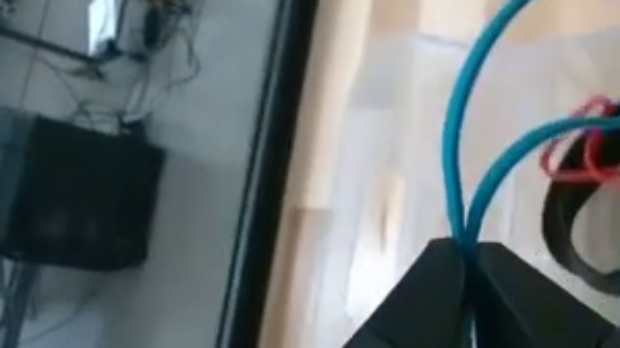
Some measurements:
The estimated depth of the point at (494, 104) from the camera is 28cm.
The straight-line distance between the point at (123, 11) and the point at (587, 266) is 314cm.
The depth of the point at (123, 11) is 311cm.
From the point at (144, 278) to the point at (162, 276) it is 15cm.
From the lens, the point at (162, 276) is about 247cm away.
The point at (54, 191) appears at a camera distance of 247cm.
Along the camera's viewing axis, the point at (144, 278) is 259cm out.
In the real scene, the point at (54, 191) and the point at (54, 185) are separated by 2cm, point to point.
